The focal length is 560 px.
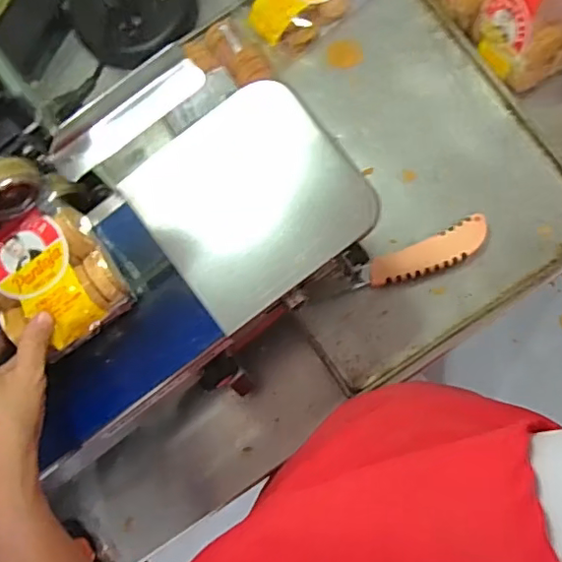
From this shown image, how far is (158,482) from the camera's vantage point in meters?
0.57

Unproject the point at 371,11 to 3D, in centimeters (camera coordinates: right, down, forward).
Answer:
(10.1, -29.7, 64.9)

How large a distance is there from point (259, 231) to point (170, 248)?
0.07 meters

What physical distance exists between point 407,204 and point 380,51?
174 mm

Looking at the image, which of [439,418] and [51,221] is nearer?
[439,418]

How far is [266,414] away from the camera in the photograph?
22.66 inches

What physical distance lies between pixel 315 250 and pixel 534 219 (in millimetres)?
277

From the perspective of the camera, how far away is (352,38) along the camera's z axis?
0.65 m

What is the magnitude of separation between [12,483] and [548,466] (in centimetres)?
29.6

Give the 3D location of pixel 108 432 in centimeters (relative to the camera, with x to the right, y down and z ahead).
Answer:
(-13.5, 12.0, 43.9)

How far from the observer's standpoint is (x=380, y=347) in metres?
0.57

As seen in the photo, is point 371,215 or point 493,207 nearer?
point 371,215

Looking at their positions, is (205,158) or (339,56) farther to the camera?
(339,56)

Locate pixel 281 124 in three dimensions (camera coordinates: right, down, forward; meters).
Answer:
(0.001, -0.124, 0.462)

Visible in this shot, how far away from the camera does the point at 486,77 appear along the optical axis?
0.60 metres

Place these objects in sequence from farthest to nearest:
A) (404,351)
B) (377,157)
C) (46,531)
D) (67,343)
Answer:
(377,157) > (404,351) > (67,343) > (46,531)

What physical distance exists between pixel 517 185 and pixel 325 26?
27.5 centimetres

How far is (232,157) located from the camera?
1.498ft

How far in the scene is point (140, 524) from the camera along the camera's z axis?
565 millimetres

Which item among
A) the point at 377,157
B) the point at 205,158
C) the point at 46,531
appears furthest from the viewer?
the point at 377,157

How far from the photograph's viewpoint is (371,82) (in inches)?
24.94

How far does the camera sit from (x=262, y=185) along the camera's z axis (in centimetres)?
45.4

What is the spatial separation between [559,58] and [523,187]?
0.13 meters
